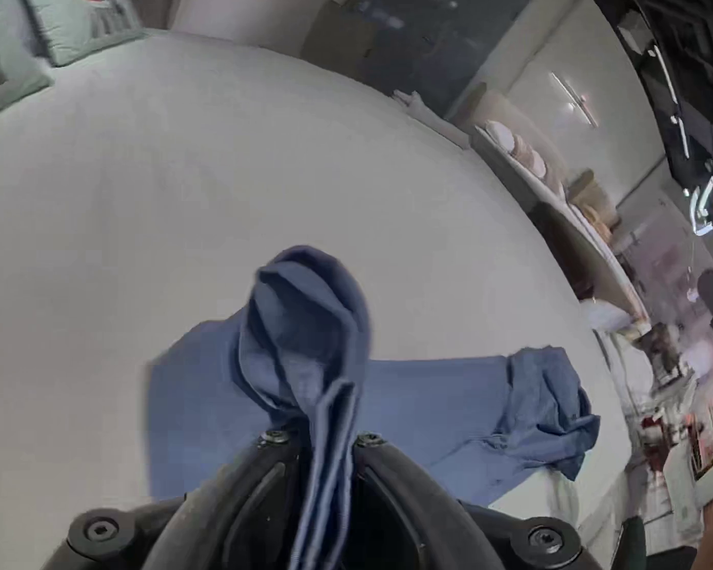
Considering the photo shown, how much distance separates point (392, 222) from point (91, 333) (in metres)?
0.363

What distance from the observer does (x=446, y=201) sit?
0.555 meters

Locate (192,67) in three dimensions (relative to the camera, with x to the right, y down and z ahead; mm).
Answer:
(-358, -504, 472)

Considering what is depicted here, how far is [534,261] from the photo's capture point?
660mm

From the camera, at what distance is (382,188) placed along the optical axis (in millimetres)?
449

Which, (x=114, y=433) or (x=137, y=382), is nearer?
(x=114, y=433)

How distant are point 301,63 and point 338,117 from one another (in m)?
0.545

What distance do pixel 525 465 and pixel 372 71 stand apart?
293.7cm

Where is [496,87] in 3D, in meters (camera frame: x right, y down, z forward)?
(1.495, -2.069, 2.397)

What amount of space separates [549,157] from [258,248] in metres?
3.883

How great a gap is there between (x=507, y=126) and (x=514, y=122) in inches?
4.63

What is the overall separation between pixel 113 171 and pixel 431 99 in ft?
10.064

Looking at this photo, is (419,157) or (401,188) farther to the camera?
(419,157)

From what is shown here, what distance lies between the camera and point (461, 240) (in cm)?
47.8

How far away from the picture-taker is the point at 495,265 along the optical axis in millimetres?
497

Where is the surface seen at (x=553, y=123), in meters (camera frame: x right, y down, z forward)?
(2.418, -1.973, 2.695)

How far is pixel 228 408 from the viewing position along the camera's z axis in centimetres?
13.9

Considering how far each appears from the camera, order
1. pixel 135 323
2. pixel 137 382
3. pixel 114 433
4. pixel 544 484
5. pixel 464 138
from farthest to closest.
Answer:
pixel 464 138 → pixel 544 484 → pixel 135 323 → pixel 137 382 → pixel 114 433

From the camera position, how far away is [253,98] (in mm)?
467

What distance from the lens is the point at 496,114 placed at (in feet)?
8.009

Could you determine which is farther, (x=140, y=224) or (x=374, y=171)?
(x=374, y=171)

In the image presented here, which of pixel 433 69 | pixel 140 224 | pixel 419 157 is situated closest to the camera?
pixel 140 224

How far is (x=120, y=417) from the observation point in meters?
0.117
